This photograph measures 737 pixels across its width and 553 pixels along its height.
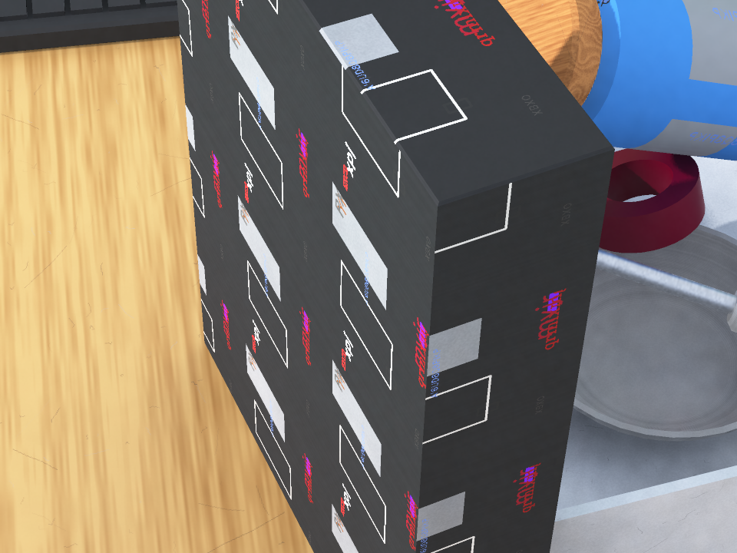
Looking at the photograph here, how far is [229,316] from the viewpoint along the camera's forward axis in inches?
28.80

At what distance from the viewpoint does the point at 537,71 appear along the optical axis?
500 mm

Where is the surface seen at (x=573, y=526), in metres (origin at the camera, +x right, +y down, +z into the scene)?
(0.073, 0.090, 0.650)

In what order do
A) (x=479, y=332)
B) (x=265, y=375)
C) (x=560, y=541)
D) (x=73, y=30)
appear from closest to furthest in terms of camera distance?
(x=479, y=332)
(x=560, y=541)
(x=265, y=375)
(x=73, y=30)

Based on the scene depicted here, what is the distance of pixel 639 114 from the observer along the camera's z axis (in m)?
0.730

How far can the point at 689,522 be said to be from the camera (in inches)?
26.49

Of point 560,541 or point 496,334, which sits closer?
point 496,334

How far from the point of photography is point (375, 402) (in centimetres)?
57.4

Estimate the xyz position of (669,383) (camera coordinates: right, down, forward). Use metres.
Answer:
(0.128, 0.046, 0.774)

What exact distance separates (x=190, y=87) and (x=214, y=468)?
6.61 inches

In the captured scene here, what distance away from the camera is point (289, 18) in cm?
53.2

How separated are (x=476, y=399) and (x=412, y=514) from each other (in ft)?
0.188

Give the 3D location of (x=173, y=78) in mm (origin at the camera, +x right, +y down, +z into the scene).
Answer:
(-97, -99, 908)

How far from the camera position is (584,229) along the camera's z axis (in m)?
0.500

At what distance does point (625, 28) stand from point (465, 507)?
22.9cm

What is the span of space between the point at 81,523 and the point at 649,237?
26.5 cm

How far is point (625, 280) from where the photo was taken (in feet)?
2.644

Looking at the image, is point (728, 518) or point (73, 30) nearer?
point (728, 518)

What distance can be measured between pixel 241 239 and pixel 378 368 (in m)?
0.130

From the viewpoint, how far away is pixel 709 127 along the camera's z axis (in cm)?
75.2

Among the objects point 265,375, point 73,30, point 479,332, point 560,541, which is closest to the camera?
point 479,332

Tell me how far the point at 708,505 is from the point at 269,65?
0.239 metres
